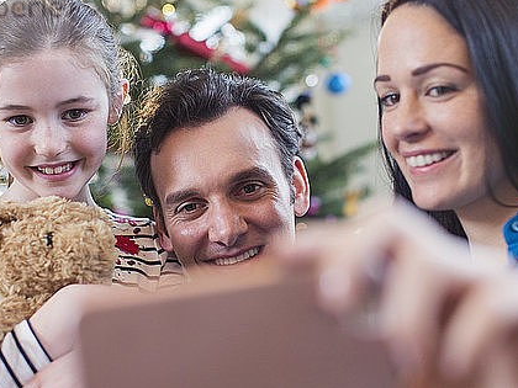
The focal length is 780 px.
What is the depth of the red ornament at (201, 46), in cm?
235.7
